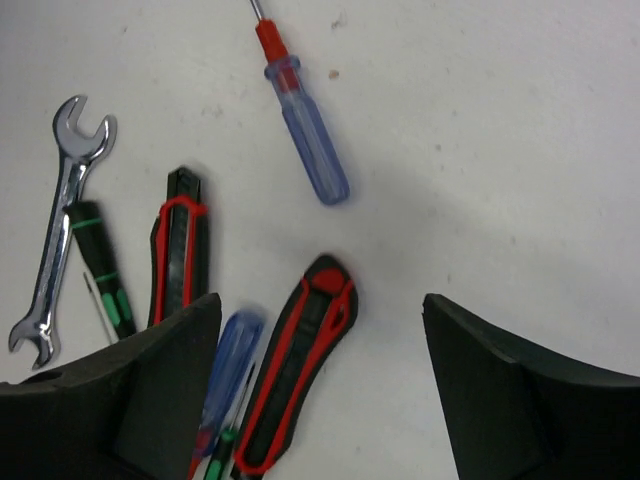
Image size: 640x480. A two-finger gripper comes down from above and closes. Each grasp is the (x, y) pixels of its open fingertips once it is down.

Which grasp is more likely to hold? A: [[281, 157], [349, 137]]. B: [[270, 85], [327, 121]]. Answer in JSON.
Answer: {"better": "A", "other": "too_narrow"}

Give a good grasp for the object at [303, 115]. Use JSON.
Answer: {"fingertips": [[269, 131], [336, 100]]}

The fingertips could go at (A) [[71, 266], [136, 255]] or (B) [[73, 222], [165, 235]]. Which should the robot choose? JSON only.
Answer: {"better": "A", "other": "blocked"}

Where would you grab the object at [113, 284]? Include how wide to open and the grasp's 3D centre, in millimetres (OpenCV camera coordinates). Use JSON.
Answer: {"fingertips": [[82, 274], [131, 259]], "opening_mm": 36, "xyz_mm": [-139, 16, 248]}

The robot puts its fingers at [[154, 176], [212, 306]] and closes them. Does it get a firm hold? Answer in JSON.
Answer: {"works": true}

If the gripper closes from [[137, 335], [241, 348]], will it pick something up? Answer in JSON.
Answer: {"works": false, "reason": "misses"}

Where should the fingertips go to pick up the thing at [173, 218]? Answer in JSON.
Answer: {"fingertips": [[143, 239], [228, 250]]}

